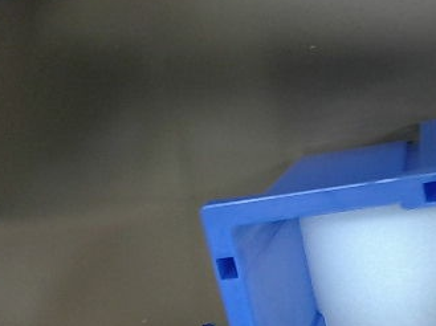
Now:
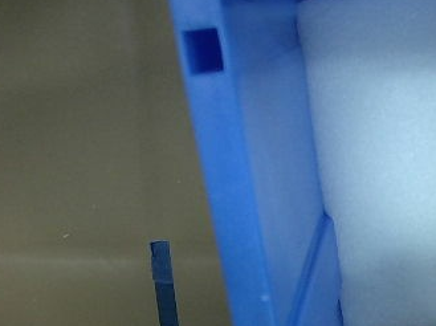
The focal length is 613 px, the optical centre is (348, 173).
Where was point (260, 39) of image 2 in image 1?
[261, 237]
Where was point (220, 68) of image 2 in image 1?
[236, 276]
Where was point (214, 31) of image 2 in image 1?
[231, 258]
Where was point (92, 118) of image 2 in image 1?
[160, 243]
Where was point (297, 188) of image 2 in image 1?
[292, 311]
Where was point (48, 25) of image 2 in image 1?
[129, 184]
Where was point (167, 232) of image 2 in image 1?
[214, 319]
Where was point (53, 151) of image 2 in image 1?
[135, 266]
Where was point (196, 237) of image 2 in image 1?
hidden
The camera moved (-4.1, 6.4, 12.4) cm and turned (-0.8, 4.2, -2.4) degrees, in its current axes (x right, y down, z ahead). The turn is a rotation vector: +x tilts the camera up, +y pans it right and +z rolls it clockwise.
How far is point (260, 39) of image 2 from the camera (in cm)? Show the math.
In image 1: (261, 237)
Lens distortion: small
Corrected for the turn = (261, 237) rotated by (0.8, -4.2, 2.4) degrees = (212, 224)
Disparity in y = 224 - 39 = 185 px
Pixels from centre = 224 - 173 = 51 px
Depth = (focal length × move down - pixels from centre × move ahead) / disparity = (613 × 6.4 - 51 × 12.4) / 185 = (3923.2 - 632.4) / 185 = 3290.8 / 185 = 17.8 cm
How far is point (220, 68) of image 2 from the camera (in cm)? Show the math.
In image 1: (236, 276)
Lens distortion: small
Corrected for the turn = (236, 276) rotated by (0.8, -4.2, 2.4) degrees = (185, 263)
Disparity in y = 263 - 68 = 195 px
Pixels from centre = 263 - 173 = 90 px
Depth = (focal length × move down - pixels from centre × move ahead) / disparity = (613 × 6.4 - 90 × 12.4) / 195 = (3923.2 - 1116) / 195 = 2807.2 / 195 = 14.4 cm
